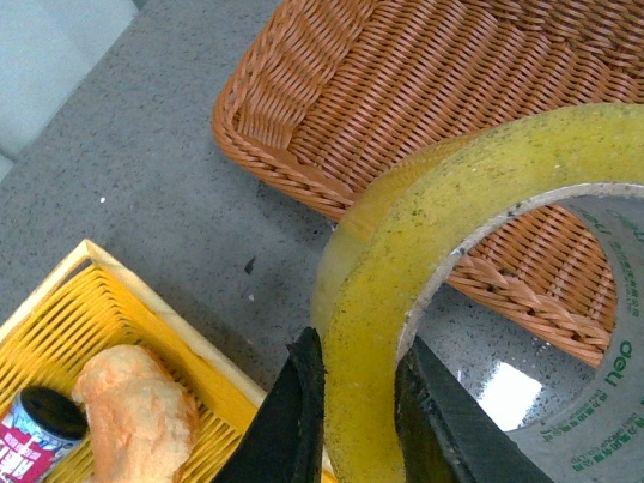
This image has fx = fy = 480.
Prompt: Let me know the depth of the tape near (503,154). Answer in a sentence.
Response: From the viewpoint of this photo, the tape near (503,154) is 3 inches away.

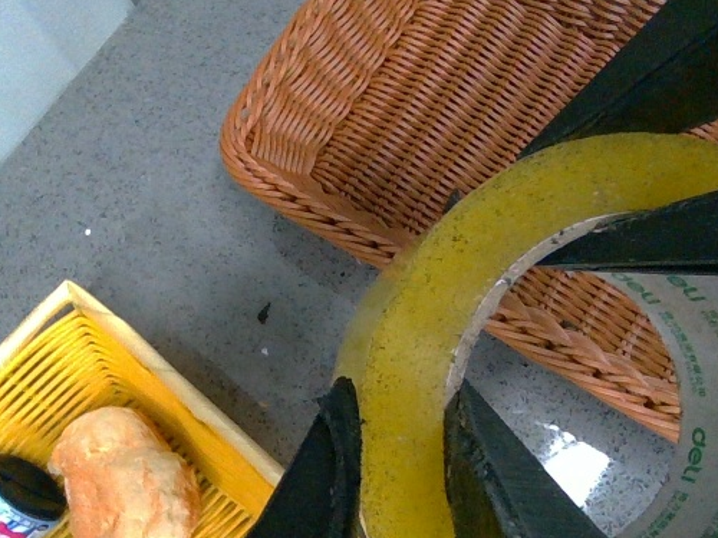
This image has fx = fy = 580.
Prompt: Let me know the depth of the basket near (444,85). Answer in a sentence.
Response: From the viewpoint of this photo, the basket near (444,85) is 14 inches away.

